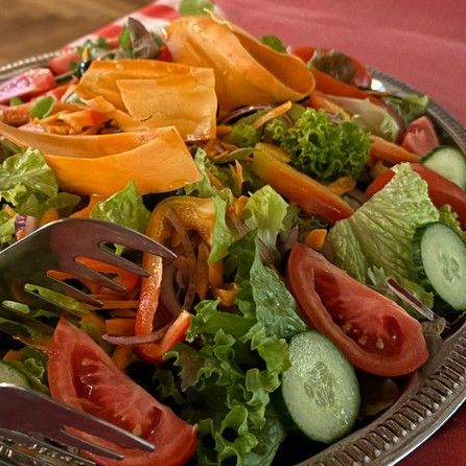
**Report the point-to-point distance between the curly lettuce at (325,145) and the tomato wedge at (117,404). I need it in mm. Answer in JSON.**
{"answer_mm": 195}

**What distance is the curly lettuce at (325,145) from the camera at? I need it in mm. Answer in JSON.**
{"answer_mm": 618}

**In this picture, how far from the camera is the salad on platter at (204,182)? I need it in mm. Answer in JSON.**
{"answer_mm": 569}

